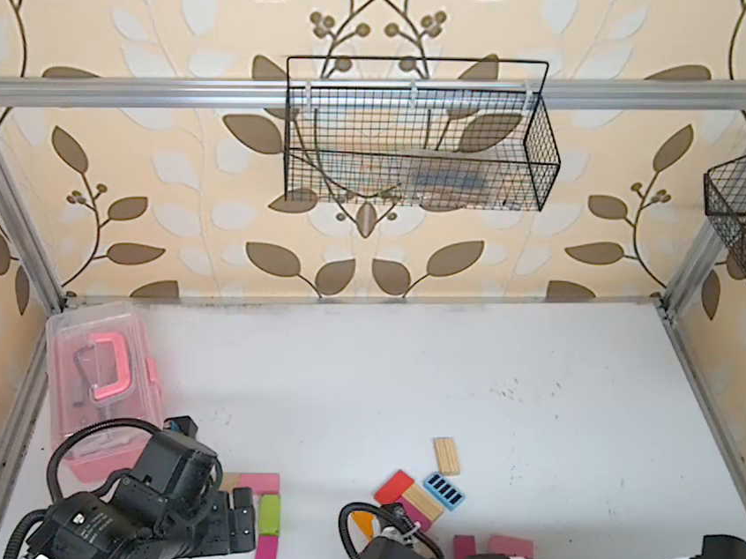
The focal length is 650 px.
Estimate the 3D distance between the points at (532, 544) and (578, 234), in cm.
55.3
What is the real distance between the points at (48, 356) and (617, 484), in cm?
89.4
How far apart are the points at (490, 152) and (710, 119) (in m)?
0.35
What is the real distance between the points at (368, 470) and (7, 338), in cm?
63.0
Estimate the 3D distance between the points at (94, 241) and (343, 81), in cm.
53.2
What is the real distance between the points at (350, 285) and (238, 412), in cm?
34.8
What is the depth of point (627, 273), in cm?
121.7
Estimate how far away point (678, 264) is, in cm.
119.0
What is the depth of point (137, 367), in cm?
97.9
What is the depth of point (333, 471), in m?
1.00
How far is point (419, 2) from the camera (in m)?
0.85
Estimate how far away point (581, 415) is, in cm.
106.9
